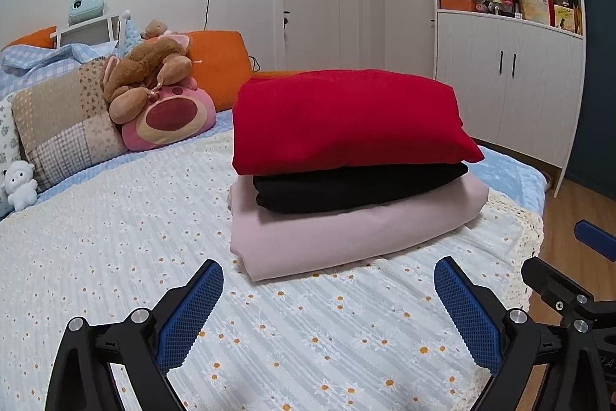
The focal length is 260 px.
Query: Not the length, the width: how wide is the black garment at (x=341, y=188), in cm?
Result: about 3.7 cm
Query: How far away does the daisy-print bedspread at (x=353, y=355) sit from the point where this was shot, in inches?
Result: about 6.6 in
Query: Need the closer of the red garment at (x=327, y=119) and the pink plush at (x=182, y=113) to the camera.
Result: the red garment
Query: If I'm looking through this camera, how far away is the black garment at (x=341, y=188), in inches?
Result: about 9.6 in
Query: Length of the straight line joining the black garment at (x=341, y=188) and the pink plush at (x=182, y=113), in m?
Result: about 0.713 m
